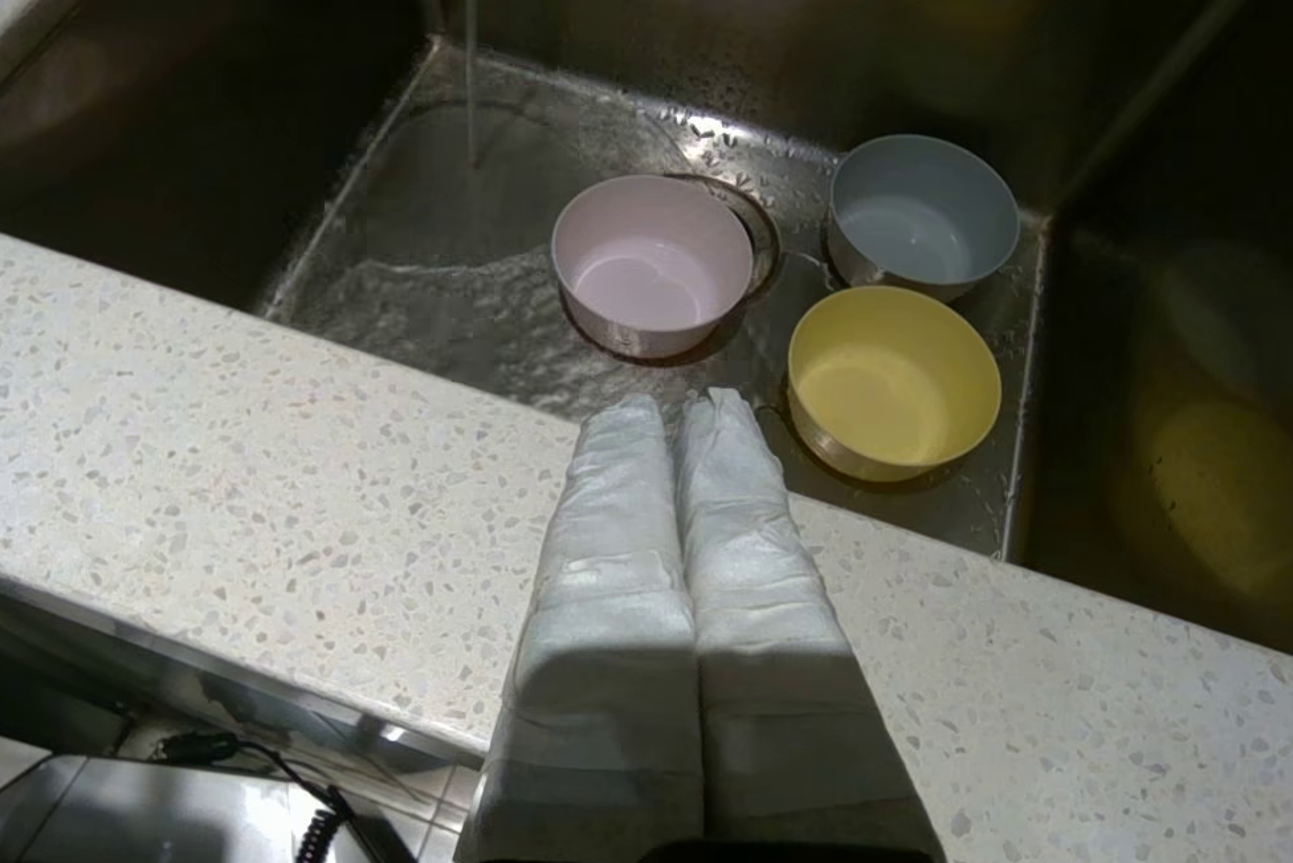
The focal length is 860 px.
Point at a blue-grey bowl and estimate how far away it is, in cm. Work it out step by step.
Pixel: (922, 212)
Endpoints: (830, 189), (1018, 240)
Apparent span = sqrt((1018 - 830)^2 + (240 - 189)^2) = 195 px
Actual span ≈ 12.4 cm
Depth = focal length * actual span / apparent span = 860 * 12.4 / 195 = 54.7 cm
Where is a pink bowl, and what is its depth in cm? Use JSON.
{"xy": [652, 264], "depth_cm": 56.5}
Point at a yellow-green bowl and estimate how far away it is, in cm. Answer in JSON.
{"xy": [893, 381], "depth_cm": 52.4}
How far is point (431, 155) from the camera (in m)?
0.618
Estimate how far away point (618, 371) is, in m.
0.538
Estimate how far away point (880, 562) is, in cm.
24.4
